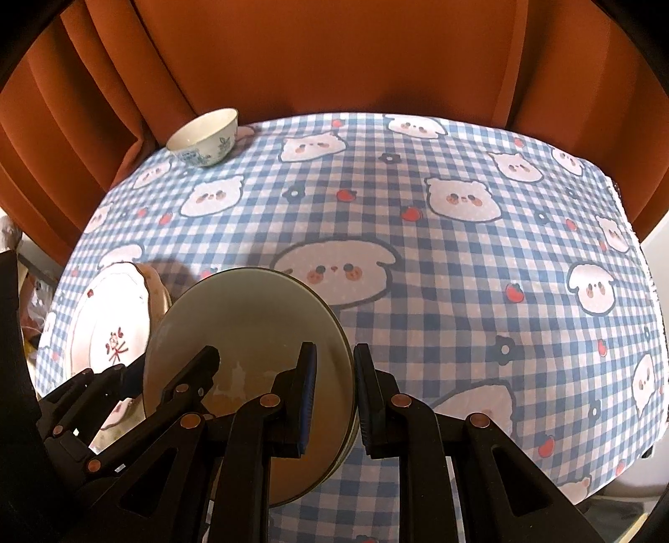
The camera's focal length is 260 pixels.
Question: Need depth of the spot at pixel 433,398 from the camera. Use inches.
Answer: 7 inches

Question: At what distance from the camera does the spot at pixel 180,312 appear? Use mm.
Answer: 140 millimetres

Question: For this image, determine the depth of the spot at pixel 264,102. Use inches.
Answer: 15 inches

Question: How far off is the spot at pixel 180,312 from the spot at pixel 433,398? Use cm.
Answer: 20 centimetres

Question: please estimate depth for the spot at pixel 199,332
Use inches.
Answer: 6 inches

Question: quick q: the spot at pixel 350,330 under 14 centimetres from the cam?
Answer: no

